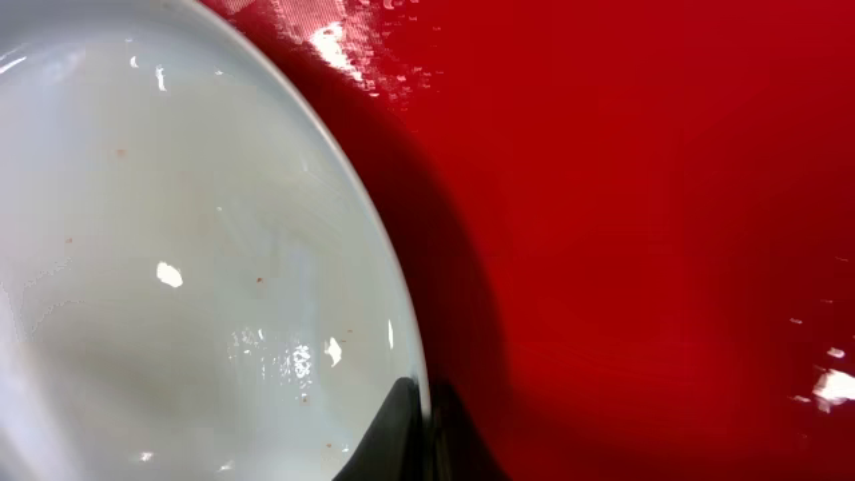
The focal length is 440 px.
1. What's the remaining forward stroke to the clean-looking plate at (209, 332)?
1.1 inches ahead.
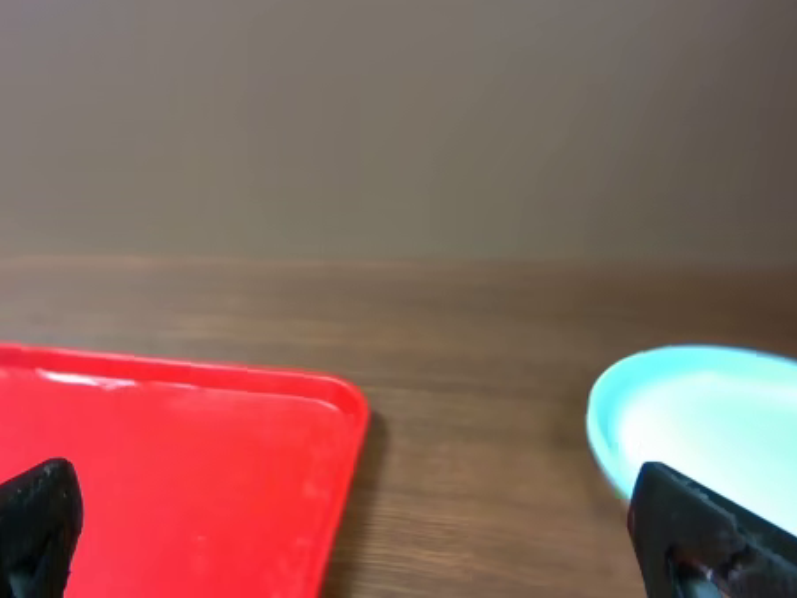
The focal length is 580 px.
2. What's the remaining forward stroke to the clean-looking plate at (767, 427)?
8.6 inches ahead.
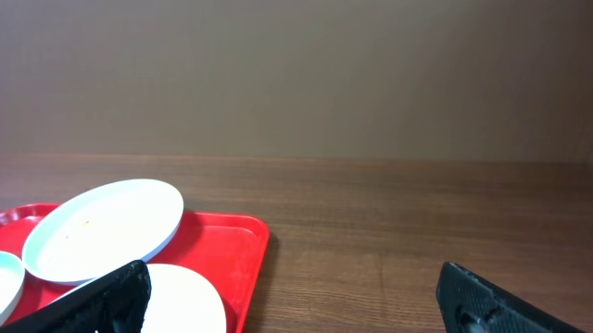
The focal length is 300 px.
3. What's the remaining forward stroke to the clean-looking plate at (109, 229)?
10.2 inches ahead.
